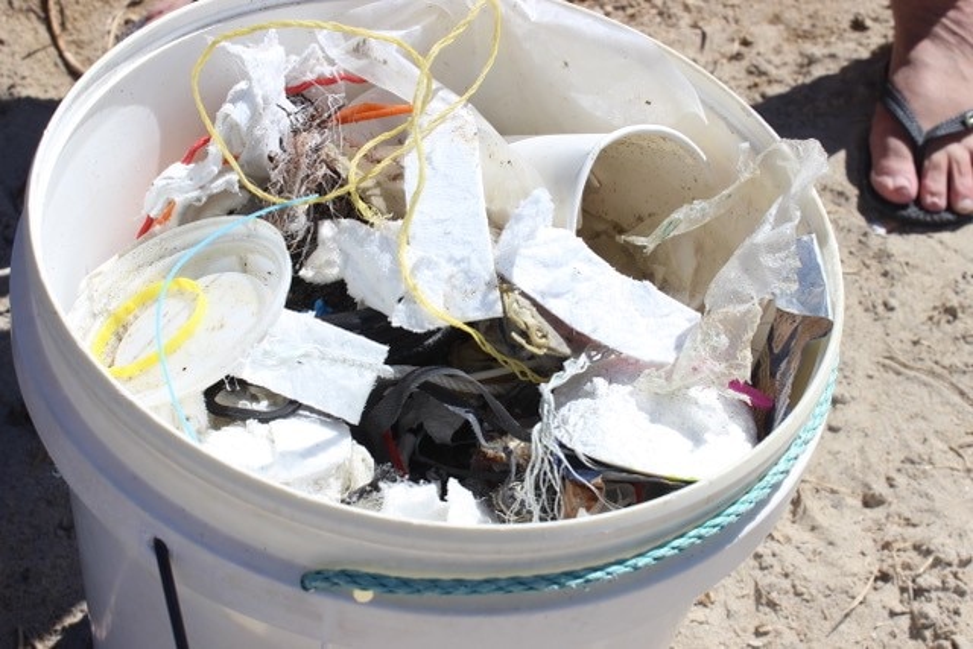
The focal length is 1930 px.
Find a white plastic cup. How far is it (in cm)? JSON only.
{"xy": [616, 172], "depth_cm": 84.8}
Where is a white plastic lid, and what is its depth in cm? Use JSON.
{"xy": [189, 306], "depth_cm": 72.9}
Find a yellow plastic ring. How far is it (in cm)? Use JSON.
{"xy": [134, 309], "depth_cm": 73.0}
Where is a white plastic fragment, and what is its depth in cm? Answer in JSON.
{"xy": [431, 240], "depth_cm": 74.0}
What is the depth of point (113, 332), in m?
0.725
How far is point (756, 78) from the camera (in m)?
1.263
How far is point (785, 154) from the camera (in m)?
0.750
